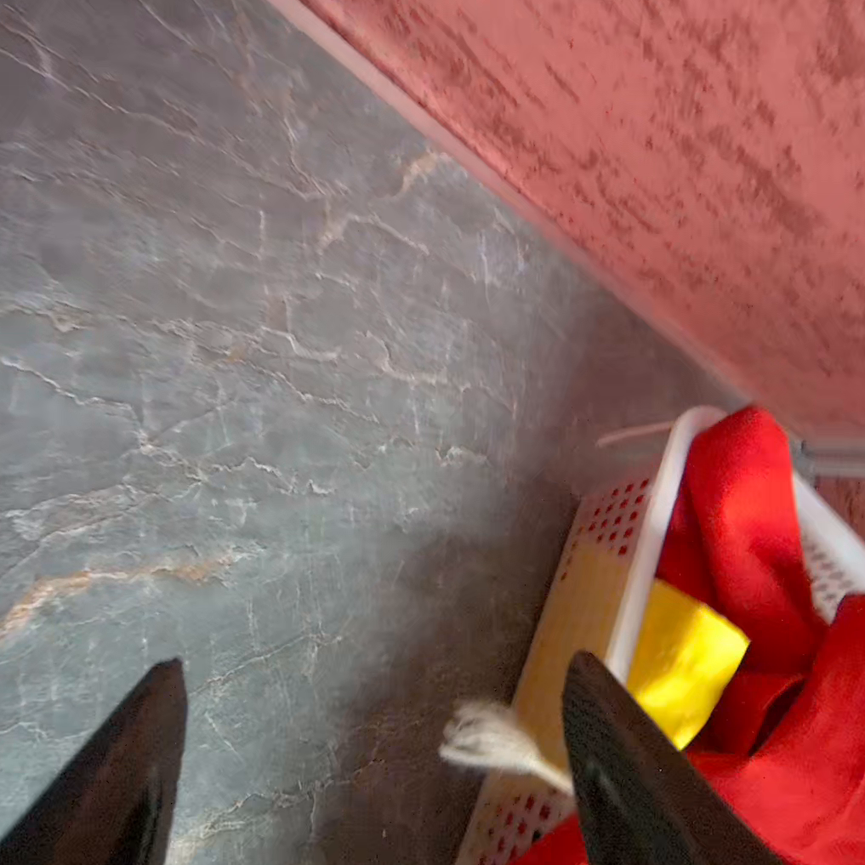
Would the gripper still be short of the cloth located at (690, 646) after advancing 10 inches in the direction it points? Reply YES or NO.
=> NO
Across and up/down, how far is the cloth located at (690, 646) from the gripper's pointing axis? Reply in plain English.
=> It's 6.2 inches to the right and 6.1 inches down.
